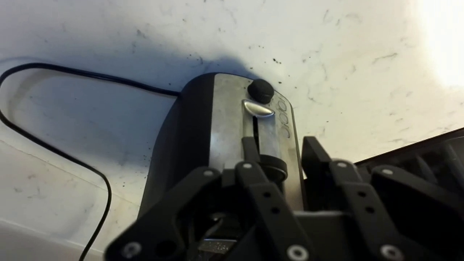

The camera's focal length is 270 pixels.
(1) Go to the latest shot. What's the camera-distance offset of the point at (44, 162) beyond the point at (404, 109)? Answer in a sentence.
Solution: The depth of the point at (44, 162) exceeds that of the point at (404, 109) by 10 centimetres.
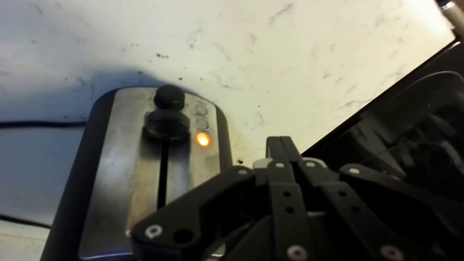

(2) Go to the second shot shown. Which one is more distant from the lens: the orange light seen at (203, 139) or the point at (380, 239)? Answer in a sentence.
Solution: Out of the orange light seen at (203, 139) and the point at (380, 239), the one further from the camera is the orange light seen at (203, 139).
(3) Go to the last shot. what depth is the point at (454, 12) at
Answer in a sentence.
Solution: The estimated depth of the point at (454, 12) from the camera is 28 centimetres.
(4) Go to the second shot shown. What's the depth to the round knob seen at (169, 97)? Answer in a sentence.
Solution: Along the camera's viewing axis, the round knob seen at (169, 97) is 26 centimetres out.
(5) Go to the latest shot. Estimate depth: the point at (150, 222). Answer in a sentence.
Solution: From the look of it, the point at (150, 222) is 9 centimetres from the camera.
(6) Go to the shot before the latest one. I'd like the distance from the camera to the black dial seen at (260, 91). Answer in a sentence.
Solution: The depth of the black dial seen at (260, 91) is 28 centimetres.
